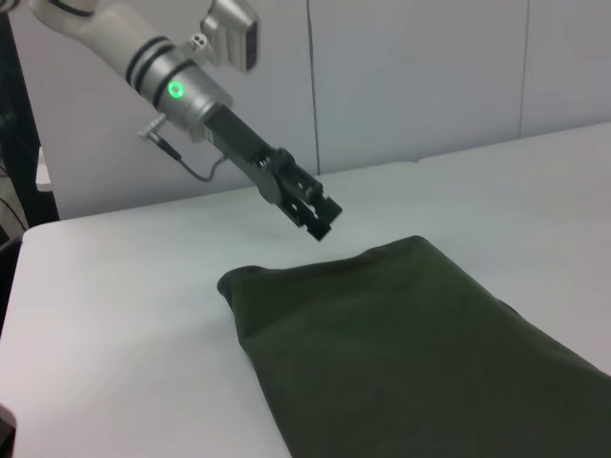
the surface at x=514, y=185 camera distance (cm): 81.1
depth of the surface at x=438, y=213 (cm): 73.6
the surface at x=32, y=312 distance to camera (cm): 57.9
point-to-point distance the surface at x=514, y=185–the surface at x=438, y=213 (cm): 14.9
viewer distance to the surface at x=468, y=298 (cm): 53.0
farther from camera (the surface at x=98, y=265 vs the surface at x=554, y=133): surface at x=554, y=133
